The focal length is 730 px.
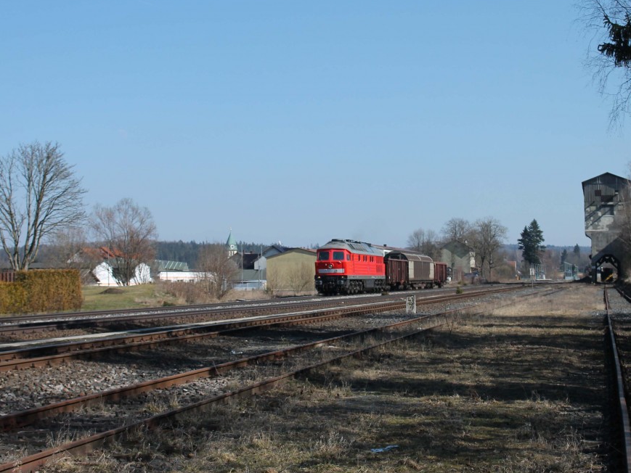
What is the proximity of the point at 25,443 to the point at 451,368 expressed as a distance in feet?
25.5

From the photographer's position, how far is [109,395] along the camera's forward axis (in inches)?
386

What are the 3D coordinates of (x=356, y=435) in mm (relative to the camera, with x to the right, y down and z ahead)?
(445, 2142, 7812)

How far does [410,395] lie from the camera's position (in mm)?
10387

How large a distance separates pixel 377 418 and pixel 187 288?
35.9 m

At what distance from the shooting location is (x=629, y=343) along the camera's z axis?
17.7m

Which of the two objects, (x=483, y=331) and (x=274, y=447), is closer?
(x=274, y=447)

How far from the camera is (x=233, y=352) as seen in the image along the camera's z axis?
16.3 metres

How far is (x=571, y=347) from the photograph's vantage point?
16606mm

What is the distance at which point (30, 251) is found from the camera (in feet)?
191

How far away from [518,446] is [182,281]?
41014 mm

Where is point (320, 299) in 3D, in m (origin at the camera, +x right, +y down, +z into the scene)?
(0.30, 3.63, 42.10)

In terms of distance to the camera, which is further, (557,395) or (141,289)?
(141,289)

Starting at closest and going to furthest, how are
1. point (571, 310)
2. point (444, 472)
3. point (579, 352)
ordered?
point (444, 472) → point (579, 352) → point (571, 310)

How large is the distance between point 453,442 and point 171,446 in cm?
285

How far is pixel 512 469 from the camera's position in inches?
246

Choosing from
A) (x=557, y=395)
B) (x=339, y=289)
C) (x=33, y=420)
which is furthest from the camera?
(x=339, y=289)

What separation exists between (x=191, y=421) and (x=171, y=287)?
3775 centimetres

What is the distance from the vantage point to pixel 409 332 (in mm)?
20129

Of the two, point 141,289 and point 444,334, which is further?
point 141,289

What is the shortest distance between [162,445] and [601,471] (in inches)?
164

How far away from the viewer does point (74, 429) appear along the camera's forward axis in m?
8.16

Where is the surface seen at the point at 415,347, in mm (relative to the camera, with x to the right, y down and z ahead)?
(2332, 2579, 16874)
